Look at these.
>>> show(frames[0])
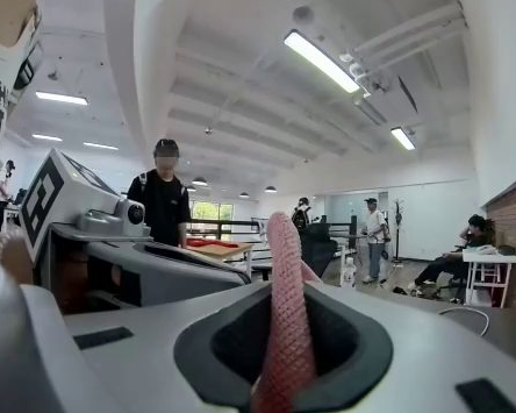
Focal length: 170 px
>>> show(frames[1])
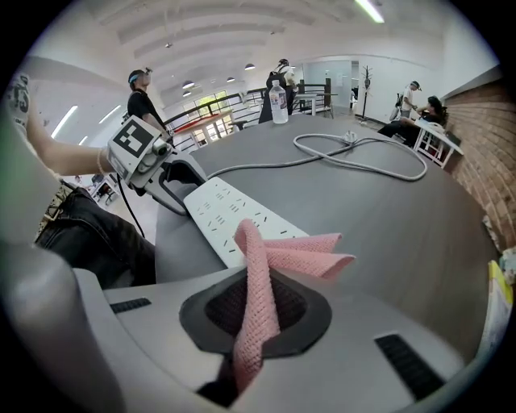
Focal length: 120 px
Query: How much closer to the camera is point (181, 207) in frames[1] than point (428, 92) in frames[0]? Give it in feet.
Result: 4.9 ft.
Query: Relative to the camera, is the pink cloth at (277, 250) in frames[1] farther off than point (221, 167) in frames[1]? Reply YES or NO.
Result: NO.
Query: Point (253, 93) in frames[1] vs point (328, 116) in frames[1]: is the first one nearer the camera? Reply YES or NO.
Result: YES.
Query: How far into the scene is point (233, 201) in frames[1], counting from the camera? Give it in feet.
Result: 0.6 ft.
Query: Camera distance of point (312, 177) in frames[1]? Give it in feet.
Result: 0.8 ft.
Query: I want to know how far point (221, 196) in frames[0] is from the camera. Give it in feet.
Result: 18.1 ft.
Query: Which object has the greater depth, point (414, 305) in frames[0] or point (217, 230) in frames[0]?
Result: Point (217, 230) in frames[0].
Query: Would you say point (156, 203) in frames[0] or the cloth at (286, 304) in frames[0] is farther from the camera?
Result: Point (156, 203) in frames[0].
